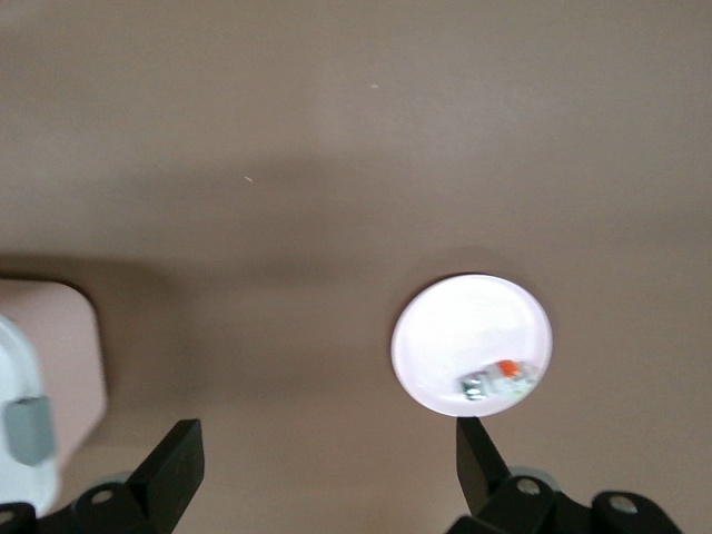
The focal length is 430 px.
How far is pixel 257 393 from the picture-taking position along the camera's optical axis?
0.548 meters

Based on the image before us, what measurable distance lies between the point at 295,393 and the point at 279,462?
0.109 metres

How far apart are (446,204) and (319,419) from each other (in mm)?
316

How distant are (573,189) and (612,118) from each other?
3.21 inches

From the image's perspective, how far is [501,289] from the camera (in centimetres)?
50.0

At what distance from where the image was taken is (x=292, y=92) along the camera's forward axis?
45.2cm

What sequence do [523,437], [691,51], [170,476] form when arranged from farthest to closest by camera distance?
1. [523,437]
2. [691,51]
3. [170,476]

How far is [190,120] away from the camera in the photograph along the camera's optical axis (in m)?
0.460

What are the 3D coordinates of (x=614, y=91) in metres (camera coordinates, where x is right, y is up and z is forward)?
(0.268, 0.185, 0.446)

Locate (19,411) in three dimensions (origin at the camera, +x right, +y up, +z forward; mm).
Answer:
(-297, -125, 374)

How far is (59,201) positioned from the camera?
486 millimetres

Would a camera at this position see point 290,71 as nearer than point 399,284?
Yes

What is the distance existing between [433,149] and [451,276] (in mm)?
145

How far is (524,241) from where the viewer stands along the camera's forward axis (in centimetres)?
49.1

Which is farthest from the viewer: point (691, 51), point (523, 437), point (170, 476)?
point (523, 437)

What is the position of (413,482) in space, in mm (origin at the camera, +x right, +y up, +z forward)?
(74, -290, 581)

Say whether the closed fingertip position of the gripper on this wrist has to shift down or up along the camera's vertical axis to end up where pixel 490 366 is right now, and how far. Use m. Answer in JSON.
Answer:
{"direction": "down", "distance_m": 0.060}

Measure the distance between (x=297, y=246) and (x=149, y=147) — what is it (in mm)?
194

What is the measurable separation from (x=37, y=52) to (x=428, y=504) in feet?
2.345

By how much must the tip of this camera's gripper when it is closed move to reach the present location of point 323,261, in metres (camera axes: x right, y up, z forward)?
(-0.030, 0.068, 0.337)

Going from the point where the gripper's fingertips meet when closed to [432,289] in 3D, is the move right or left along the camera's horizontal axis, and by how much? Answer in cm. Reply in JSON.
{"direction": "right", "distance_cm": 9.5}

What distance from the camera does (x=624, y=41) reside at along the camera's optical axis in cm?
43.3

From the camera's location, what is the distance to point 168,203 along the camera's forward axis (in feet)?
1.590

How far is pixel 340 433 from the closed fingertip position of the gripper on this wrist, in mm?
428

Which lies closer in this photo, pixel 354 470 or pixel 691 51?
pixel 691 51

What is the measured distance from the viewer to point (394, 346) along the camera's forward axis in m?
0.512

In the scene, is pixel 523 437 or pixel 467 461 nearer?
pixel 467 461
